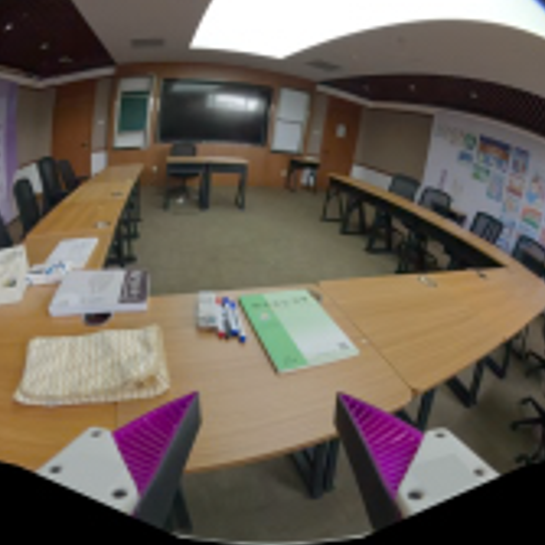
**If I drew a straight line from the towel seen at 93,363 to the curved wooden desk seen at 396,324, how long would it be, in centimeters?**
78.3 centimeters

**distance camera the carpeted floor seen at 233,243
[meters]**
3.074 meters

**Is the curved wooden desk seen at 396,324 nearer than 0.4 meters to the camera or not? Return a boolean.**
false

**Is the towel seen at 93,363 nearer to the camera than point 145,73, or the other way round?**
the towel seen at 93,363

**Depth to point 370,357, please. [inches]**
25.1 inches

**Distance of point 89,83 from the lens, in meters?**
3.672 meters

